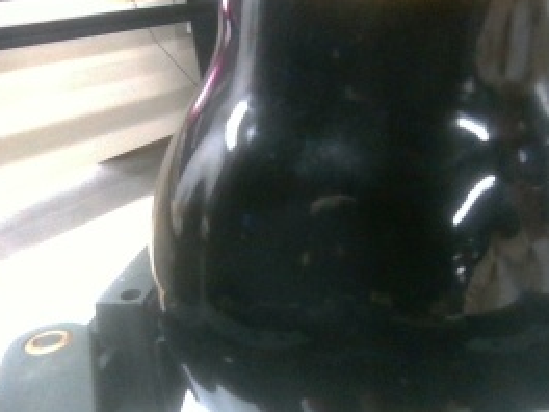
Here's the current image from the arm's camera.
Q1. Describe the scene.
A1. A large, shiny dark object with curved sides fills most of the view, with bright reflections on its surface. At the lower left is a dark part with holes, one of them ringed in a brassy colour. Behind it are a pale, brightly lit surface and a dark bar near the top left.

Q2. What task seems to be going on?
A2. Possibly approaching or grasping a glossy dark object

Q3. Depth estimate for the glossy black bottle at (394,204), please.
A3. 2.1 in.

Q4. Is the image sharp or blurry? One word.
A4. Blurry

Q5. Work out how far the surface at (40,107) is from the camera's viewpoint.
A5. 53.9 in.

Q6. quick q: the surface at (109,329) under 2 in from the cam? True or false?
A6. False.

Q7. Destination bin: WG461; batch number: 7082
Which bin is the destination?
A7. WG461

